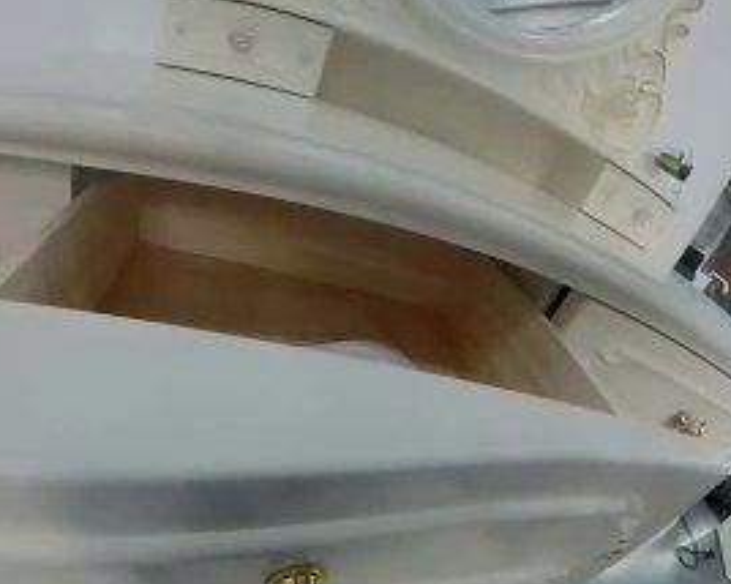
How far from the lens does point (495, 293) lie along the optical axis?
1.122 ft

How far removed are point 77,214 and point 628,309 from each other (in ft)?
1.173

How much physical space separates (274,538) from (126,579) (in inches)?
1.77

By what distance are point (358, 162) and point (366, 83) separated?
36.7cm

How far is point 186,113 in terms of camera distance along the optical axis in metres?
0.170

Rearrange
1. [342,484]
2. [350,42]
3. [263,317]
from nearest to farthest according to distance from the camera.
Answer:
1. [342,484]
2. [263,317]
3. [350,42]

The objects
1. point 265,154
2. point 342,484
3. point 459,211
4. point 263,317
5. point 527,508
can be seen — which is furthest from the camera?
point 263,317

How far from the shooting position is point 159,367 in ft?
0.309

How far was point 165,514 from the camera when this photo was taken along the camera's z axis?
81mm

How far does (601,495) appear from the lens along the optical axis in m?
0.133

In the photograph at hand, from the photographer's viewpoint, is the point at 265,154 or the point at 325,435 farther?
the point at 265,154

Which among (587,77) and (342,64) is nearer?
(342,64)

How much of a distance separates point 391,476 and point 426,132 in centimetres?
53.3

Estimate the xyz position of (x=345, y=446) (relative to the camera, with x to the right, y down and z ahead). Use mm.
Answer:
(-5, 38, 97)

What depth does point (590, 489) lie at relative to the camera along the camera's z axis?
0.424ft

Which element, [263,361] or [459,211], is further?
[459,211]

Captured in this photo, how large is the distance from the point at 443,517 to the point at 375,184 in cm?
15.1

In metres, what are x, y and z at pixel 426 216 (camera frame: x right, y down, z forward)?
(0.031, -0.039, 0.220)

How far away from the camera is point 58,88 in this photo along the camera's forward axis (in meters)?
0.161

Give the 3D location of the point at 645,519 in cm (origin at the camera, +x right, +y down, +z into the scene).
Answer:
(13.1, 9.2, 15.2)

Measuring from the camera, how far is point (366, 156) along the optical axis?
0.203 metres

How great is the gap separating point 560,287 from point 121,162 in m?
0.282

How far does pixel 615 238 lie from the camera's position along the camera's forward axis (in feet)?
1.826
